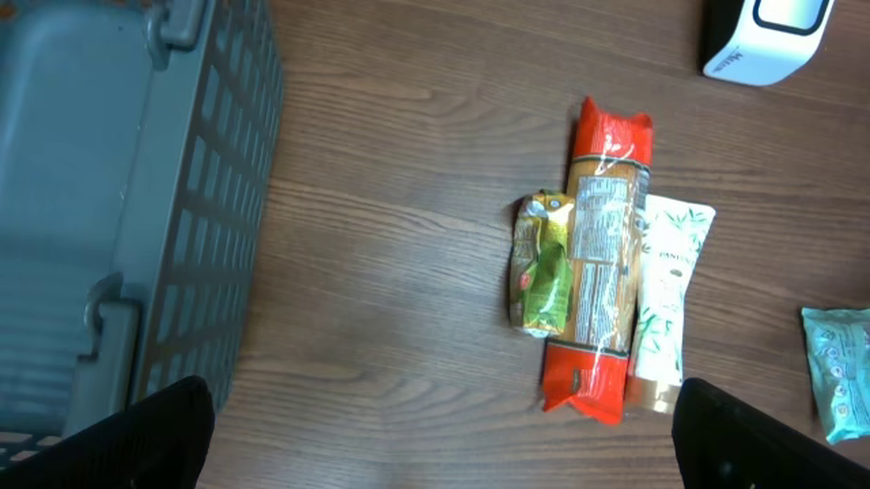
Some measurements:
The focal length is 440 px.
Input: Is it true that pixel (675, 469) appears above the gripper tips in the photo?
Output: no
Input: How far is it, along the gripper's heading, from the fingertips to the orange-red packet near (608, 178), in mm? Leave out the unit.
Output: 334
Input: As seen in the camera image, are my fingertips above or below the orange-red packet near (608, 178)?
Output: below
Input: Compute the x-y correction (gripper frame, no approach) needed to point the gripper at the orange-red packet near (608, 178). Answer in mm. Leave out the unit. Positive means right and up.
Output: 162, -55
